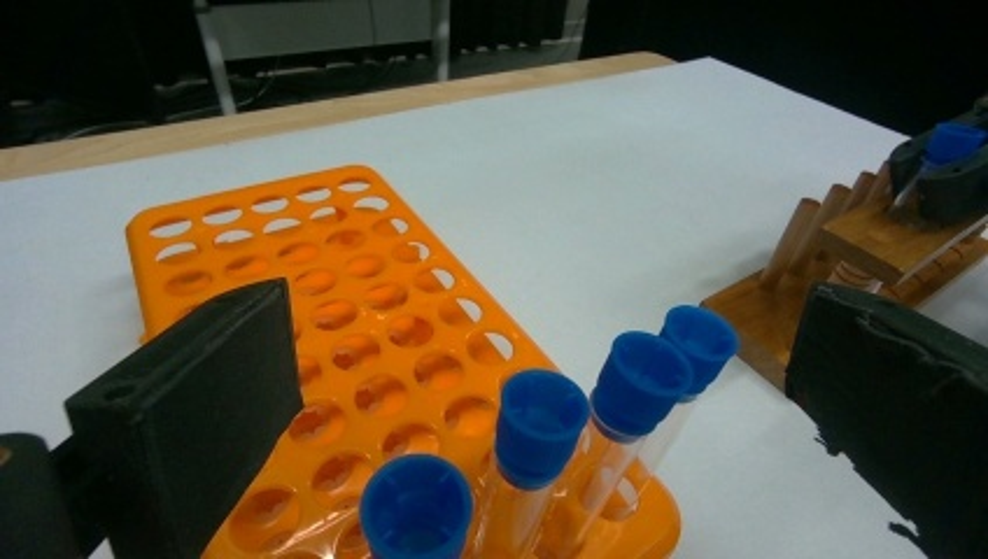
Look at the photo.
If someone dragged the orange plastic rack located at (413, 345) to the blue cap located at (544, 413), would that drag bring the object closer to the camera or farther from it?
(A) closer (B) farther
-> (A)
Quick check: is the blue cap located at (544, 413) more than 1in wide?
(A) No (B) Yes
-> (A)
